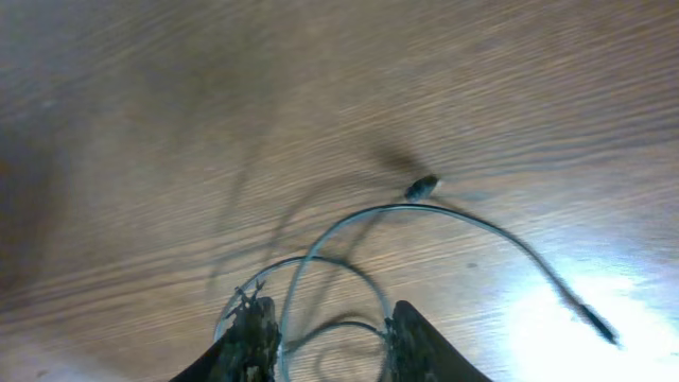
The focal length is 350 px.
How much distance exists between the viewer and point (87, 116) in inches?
10.64

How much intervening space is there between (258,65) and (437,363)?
226 millimetres

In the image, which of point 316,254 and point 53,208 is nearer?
point 316,254

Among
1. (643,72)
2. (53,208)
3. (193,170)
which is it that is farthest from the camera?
(53,208)

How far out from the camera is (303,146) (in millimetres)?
237

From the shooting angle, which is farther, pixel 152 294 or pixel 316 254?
pixel 152 294

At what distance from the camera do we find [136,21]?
0.837ft

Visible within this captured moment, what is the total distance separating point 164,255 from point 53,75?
0.170 meters

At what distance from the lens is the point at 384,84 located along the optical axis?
22.4cm

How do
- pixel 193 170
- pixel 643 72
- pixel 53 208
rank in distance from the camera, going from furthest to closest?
1. pixel 53 208
2. pixel 193 170
3. pixel 643 72

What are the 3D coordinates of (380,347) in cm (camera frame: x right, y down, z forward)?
(3.0, 10.9, 23.9)

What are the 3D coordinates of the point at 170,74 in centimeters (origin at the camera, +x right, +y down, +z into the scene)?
(-12.3, -8.5, 25.3)

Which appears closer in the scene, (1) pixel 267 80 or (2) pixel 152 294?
(1) pixel 267 80

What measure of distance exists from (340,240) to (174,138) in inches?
5.70

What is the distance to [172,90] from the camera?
0.832ft

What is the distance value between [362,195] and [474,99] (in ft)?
0.306

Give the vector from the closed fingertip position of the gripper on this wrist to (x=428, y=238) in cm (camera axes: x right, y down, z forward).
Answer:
(6.0, -0.3, 13.1)

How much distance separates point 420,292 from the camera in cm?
23.0

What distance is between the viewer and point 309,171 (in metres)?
0.238

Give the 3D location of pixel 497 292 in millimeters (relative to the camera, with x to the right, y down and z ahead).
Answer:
(103, 66, 220)

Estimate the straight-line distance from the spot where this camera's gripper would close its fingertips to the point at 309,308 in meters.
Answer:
0.161

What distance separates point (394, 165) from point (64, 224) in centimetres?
27.4

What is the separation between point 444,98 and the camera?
0.712 ft

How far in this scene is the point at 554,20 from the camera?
0.202 meters

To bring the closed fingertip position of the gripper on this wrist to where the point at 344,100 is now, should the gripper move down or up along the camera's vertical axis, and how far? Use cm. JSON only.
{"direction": "up", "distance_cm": 9.5}

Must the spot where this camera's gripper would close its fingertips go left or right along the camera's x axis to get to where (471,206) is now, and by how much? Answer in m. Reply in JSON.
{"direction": "right", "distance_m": 0.086}

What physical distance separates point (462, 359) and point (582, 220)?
0.193 meters
